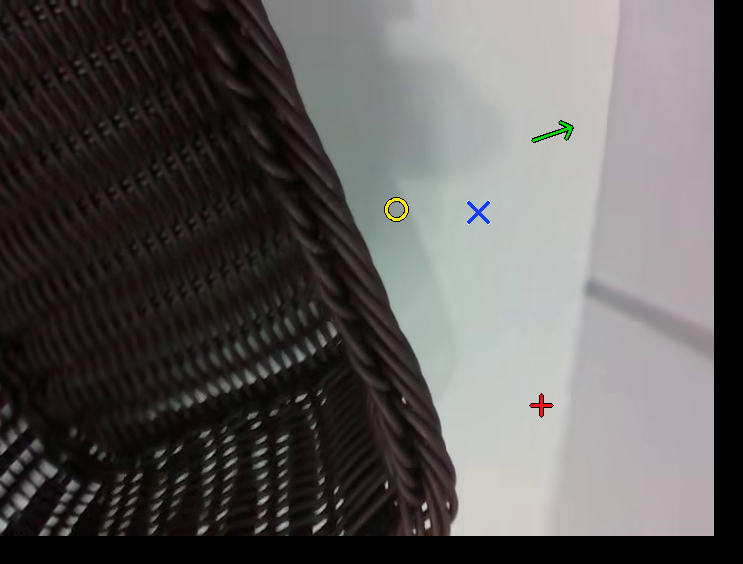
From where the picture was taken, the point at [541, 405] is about 43.9 cm away.
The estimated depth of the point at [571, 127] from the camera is 39.5 cm.
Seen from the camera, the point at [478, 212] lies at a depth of 40.5 cm.
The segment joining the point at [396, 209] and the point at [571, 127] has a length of 11.1 cm.
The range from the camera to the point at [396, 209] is 40.0 cm.
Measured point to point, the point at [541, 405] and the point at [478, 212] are 13.5 cm apart.
